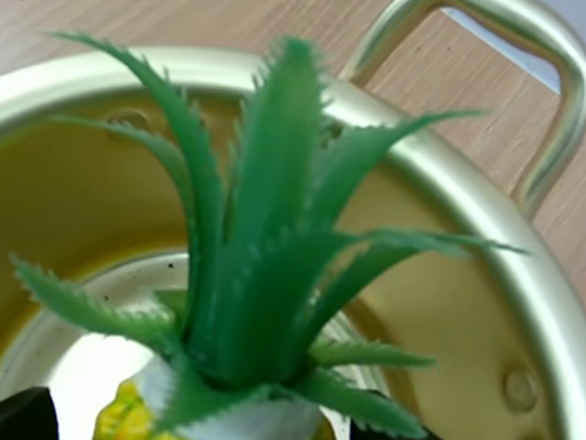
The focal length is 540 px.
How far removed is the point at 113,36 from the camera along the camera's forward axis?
217mm

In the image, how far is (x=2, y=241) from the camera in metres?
0.13

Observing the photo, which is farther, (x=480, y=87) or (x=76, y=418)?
(x=480, y=87)

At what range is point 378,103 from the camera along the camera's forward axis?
0.397 ft

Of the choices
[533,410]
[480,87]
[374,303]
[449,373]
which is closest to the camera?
[533,410]

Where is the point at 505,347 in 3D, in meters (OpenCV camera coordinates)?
(0.044, 0.027, 0.112)

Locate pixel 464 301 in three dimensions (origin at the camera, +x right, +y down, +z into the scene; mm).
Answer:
(39, 19, 122)

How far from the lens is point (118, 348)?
15.9 cm

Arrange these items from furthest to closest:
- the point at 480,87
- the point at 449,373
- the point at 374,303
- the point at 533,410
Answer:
1. the point at 480,87
2. the point at 374,303
3. the point at 449,373
4. the point at 533,410

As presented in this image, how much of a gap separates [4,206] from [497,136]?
0.18 m

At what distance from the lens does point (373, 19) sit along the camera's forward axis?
0.24 m

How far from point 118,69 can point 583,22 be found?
0.727 ft

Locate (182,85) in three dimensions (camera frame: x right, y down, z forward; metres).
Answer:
(-0.025, -0.030, 0.120)

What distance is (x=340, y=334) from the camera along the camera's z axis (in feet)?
0.54

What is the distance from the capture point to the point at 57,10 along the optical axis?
0.22m

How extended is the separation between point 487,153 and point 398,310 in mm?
97

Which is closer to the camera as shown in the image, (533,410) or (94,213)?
(533,410)

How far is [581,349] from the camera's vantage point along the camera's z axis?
0.10 metres

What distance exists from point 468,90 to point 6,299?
0.19 meters

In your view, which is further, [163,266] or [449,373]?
[163,266]

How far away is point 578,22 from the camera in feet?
0.83

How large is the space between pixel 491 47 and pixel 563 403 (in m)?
0.18

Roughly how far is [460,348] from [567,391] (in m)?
0.03
